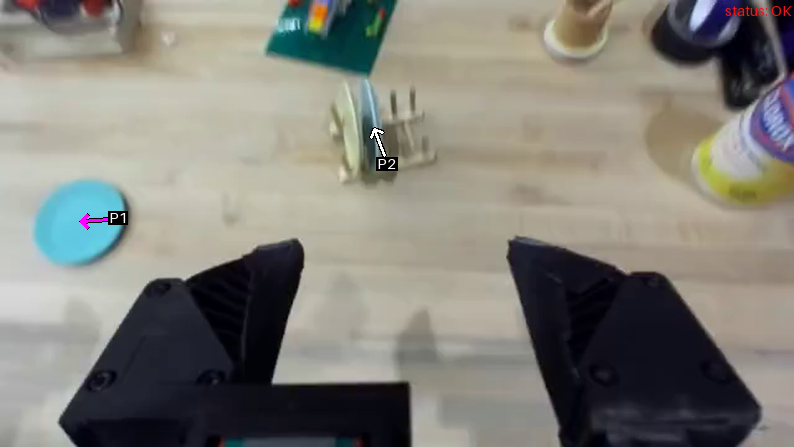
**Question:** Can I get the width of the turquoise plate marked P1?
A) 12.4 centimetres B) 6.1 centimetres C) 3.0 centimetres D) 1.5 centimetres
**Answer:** A)

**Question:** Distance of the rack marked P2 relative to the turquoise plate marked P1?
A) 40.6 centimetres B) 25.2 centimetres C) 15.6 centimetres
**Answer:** A)

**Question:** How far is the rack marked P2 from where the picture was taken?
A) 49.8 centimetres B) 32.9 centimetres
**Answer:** A)

